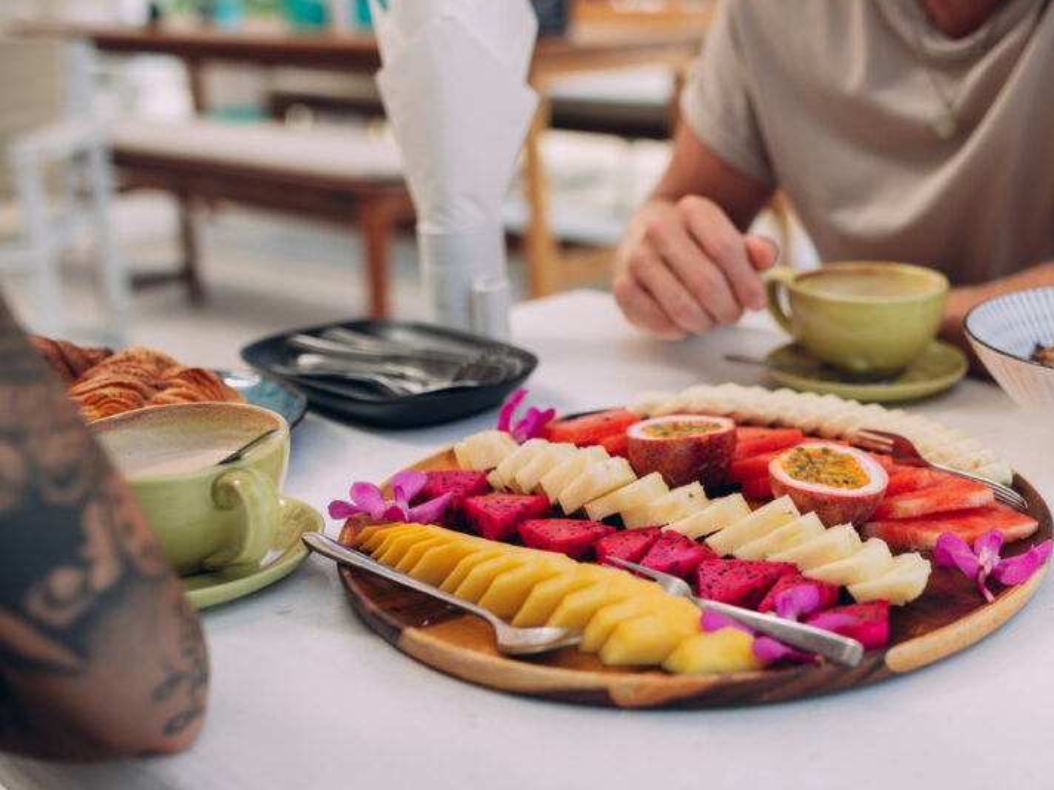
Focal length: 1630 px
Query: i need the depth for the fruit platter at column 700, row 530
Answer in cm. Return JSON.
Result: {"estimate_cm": 81.9}
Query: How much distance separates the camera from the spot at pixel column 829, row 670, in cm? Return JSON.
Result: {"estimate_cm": 70.4}
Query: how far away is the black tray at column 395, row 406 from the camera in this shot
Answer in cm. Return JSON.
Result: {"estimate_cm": 99.1}
